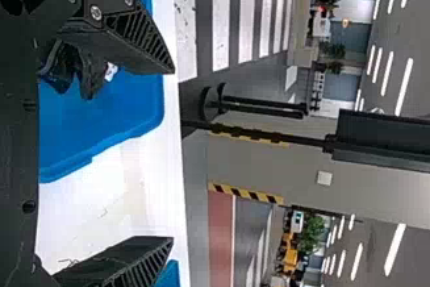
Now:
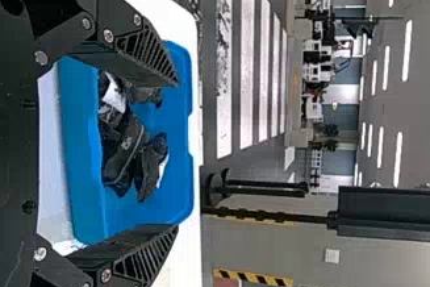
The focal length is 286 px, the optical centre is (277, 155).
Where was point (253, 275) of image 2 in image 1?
[245, 192]
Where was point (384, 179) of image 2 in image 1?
[386, 107]
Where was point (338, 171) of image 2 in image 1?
[340, 96]
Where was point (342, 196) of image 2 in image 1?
[342, 120]
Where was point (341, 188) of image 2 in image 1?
[341, 112]
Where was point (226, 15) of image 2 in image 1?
out of view
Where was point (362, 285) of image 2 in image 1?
[350, 206]
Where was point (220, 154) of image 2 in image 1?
[216, 67]
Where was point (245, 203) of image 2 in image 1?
[241, 121]
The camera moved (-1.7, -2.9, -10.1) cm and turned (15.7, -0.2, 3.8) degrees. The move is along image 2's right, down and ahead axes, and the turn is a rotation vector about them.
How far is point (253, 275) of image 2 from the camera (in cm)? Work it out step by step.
Match in image 1: (245, 192)
Lens distortion: small
With the camera's turn undone = (245, 192) rotated by (-15.7, 0.2, -3.8) degrees = (249, 279)
Disparity in x = 249 - 253 = -4 px, too small to triangulate
Estimated depth ~ 276.7 cm
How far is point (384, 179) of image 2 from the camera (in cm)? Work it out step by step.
Match in image 1: (386, 107)
Lens distortion: small
With the camera's turn undone = (386, 107) rotated by (-15.7, 0.2, -3.8) degrees = (385, 179)
Disparity in x = 385 - 384 = 1 px, too small to triangulate
Estimated depth ~ 770.1 cm
